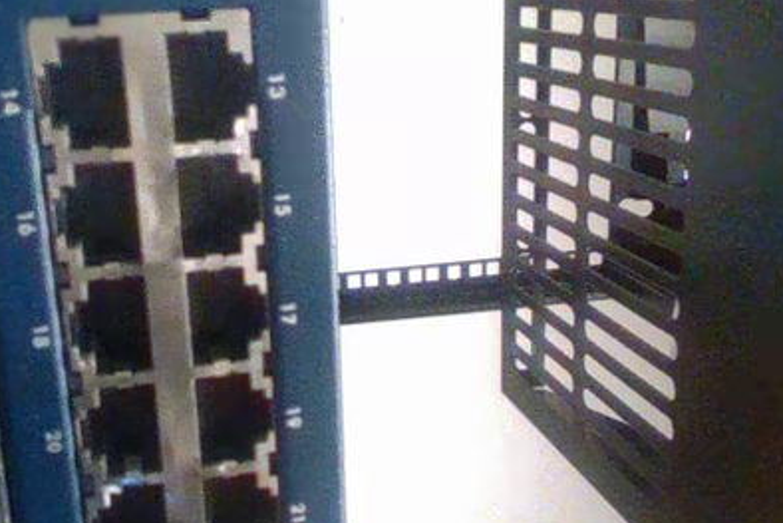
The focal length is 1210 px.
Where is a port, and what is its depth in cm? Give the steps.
Location: (211, 78)
Opposite edges: (208, 32), (215, 137)
Size in pixels = √((215 − 208)² + (137 − 32)²) = 105 px
Actual size ≈ 1.2 cm
Depth = focal length × actual size ÷ size in pixels = 1210 × 1.2 ÷ 105 = 13.8 cm
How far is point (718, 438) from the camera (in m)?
0.394
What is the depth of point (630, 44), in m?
0.430
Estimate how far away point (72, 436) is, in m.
0.158
